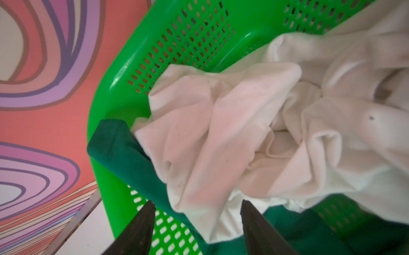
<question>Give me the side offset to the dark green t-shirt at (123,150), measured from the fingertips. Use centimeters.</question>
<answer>left 6.5 centimeters</answer>
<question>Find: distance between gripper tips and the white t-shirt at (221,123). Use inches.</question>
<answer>approximately 2.3 inches</answer>
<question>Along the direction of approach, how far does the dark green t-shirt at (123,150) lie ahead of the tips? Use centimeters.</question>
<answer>approximately 4.8 centimeters</answer>
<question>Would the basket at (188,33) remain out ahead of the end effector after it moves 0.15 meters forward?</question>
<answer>no</answer>
